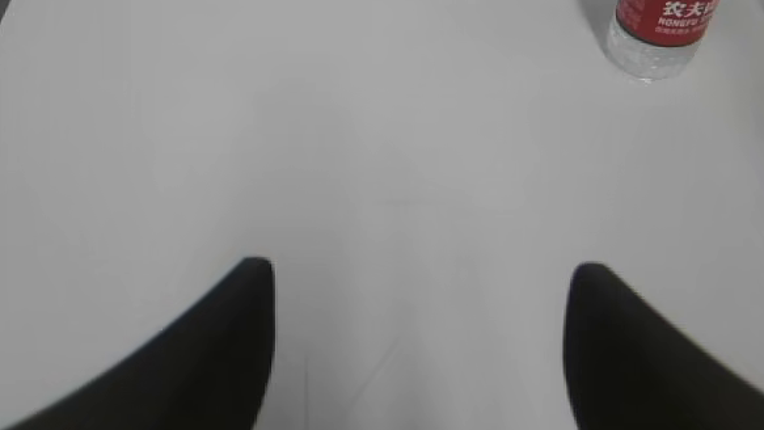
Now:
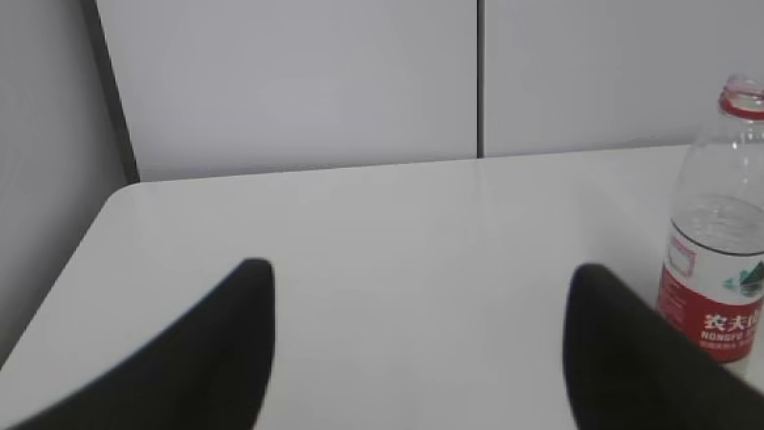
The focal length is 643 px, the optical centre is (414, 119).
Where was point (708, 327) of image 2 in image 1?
[666, 13]
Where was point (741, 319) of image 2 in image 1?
[698, 5]
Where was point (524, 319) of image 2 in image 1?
[493, 16]
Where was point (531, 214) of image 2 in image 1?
out of view
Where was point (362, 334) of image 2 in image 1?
[337, 31]
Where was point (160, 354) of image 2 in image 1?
on the gripper
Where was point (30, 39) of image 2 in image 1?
out of view
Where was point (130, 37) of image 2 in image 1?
out of view
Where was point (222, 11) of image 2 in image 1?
out of view
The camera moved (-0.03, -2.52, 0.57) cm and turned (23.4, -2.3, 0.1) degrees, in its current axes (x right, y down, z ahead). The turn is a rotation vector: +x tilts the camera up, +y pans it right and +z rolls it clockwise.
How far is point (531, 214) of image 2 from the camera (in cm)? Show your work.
Match in image 1: out of view, so can't triangulate
Estimated depth ≈ 62.2 cm
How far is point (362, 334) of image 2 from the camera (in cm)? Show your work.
Match in image 1: (337, 31)
Lens distortion: small
With the camera's turn undone = (337, 31) rotated by (-23.4, 2.3, -0.1) degrees = (362, 299)
Disparity in y = 299 − 334 = -35 px
Pixels from centre = 299 − 119 = 180 px
Depth = (focal length × move down − pixels from centre × move ahead) ÷ disparity = (643 × (-2.52) − 180 × 0.57) ÷ (-35) = (-1620.36 − 102.6) ÷ (-35) = -1722.96 ÷ (-35) = 49.2 cm
